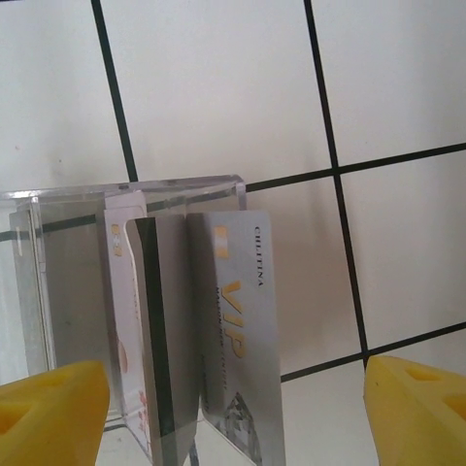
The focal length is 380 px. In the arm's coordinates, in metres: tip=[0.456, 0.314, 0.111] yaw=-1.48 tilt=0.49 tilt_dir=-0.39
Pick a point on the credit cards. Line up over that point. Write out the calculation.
Credit cards: at (238, 331)
Where the gripper would land: (203, 328)
Offset right in the picture ≈ 0.008 m
Offset up in the picture ≈ 0.002 m
Picture right, in the arm's axes = (cos(yaw), sin(yaw)) = (cos(-1.48), sin(-1.48)) = (0.091, -0.996)
Picture up, in the arm's axes = (-sin(yaw), cos(yaw)) = (0.996, 0.091)
Move = offset right × picture right + offset up × picture up = 0.008 × (0.091, -0.996) + 0.002 × (0.996, 0.091) = (0.003, -0.008) m
New position = tip + move = (0.456, 0.314) + (0.003, -0.008) = (0.459, 0.306) m
Length of the move = √(0.003² + (-0.008)²) = 0.009 m
Lined up before moving (within 0.02 m)? 0.009 < 0.02, so yes
